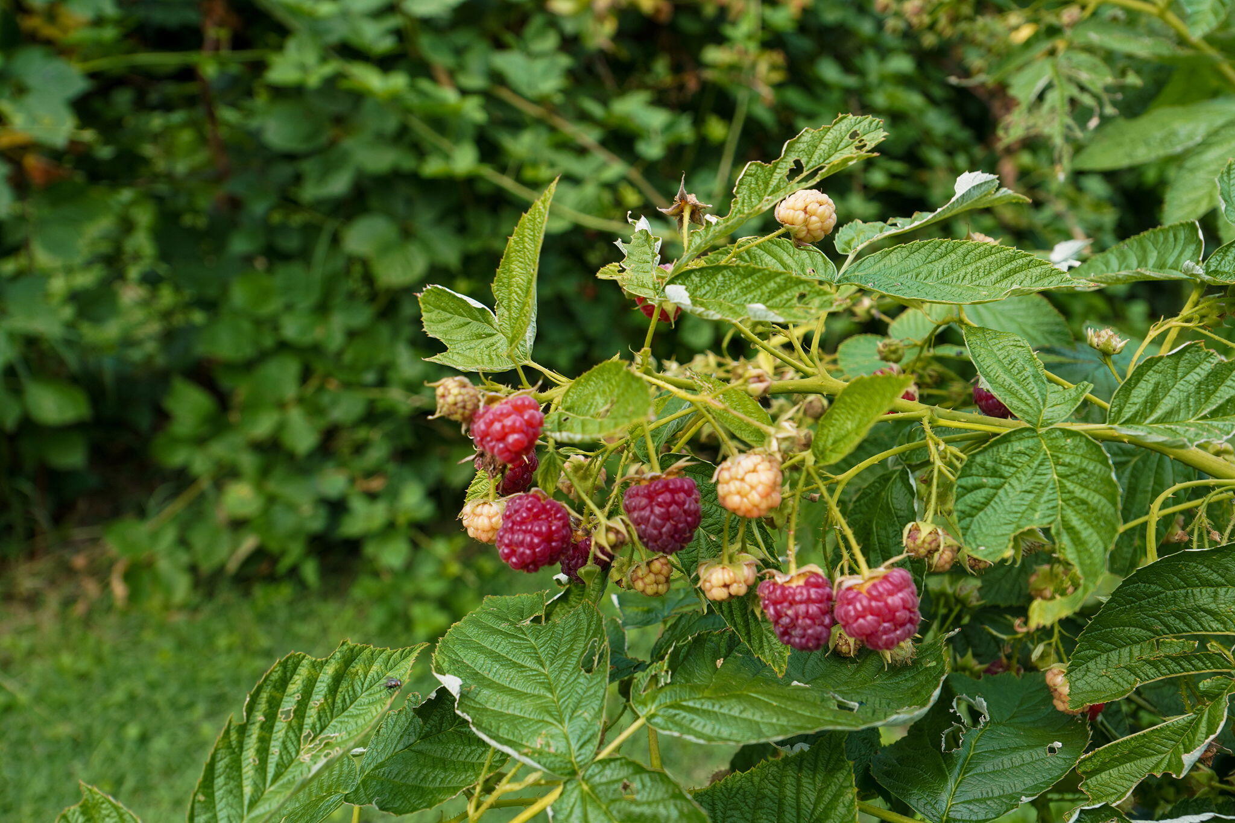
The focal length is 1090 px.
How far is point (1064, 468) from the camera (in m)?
0.24
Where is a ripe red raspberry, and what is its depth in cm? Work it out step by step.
Pixel: (878, 607)
Edges: (836, 606), (916, 609)
Size in pixels = sqrt((916 - 836)^2 + (609 - 606)^2) = 80 px
Physical size ≈ 1.7 cm
Distance = focal length * physical size / size in pixels = 1090 * 1.7 / 80 = 23.2 cm
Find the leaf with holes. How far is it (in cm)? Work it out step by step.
Pixel: (787, 701)
Edges: (631, 696), (940, 684)
Size in pixels = sqrt((940 - 631)^2 + (696 - 684)^2) = 309 px
Physical size ≈ 7.0 cm
Distance = focal length * physical size / size in pixels = 1090 * 7.0 / 309 = 24.7 cm
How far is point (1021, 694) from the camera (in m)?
0.30
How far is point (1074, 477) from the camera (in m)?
0.24
